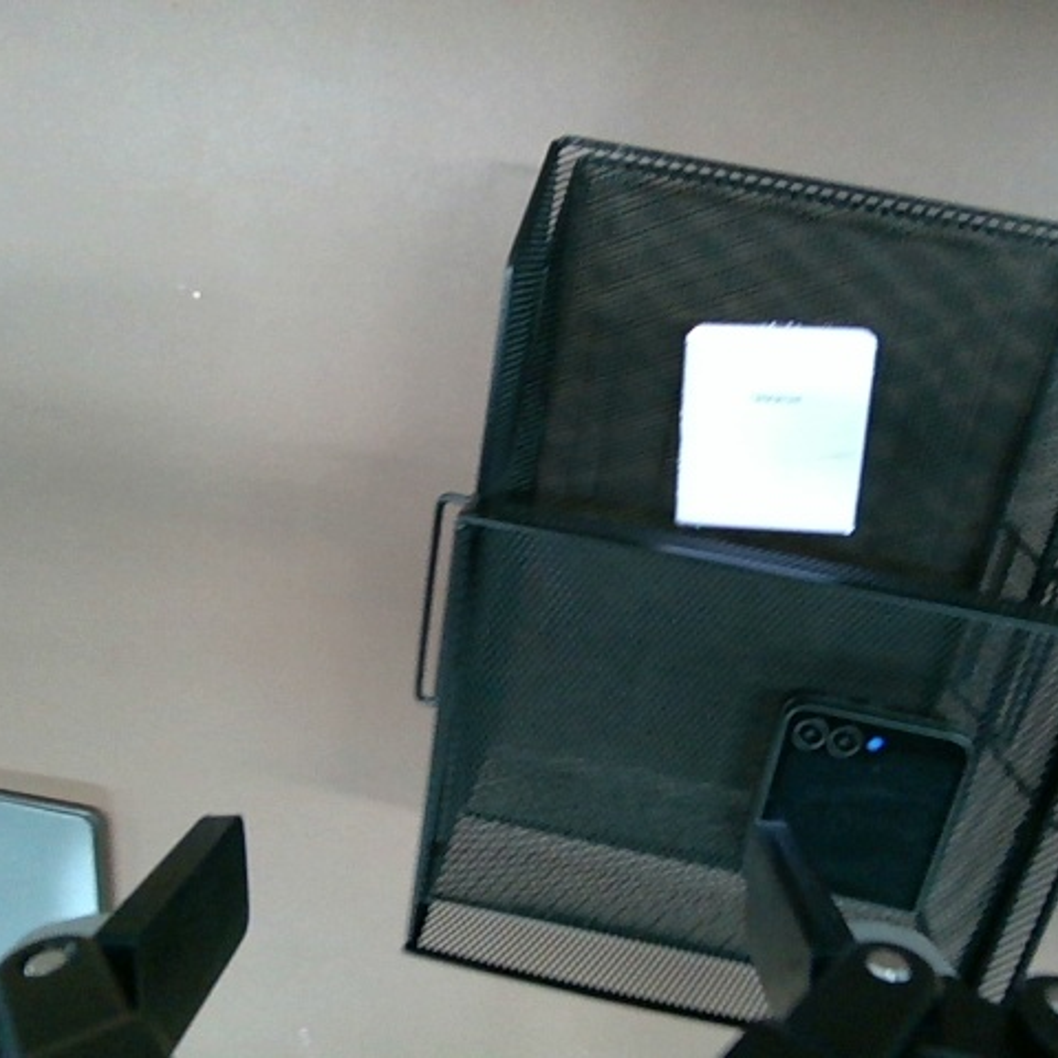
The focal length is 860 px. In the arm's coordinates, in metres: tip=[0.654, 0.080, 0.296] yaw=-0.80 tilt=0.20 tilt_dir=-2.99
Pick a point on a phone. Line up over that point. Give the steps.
Phone: pixel (867, 783)
Going straight down, the gripper lands at: (600, 489)
Offset right in the picture ≈ 0.112 m
Offset up in the picture ≈ -0.084 m
Picture right, in the arm's axes = (cos(yaw), sin(yaw)) = (cos(-0.80), sin(-0.80)) = (0.697, -0.717)
Picture up, in the arm's axes = (-sin(yaw), cos(yaw)) = (0.717, 0.697)
Move = offset right × picture right + offset up × picture up = 0.112 × (0.697, -0.717) + (-0.084) × (0.717, 0.697) = (0.018, -0.139) m
Goal = tip + move = (0.654, 0.080) + (0.018, -0.139) = (0.672, -0.059) m
Distance to move = √(0.018² + (-0.139)²) = 0.140 m
Already lined up (within 0.02 m)? 0.140 ≥ 0.02, so no
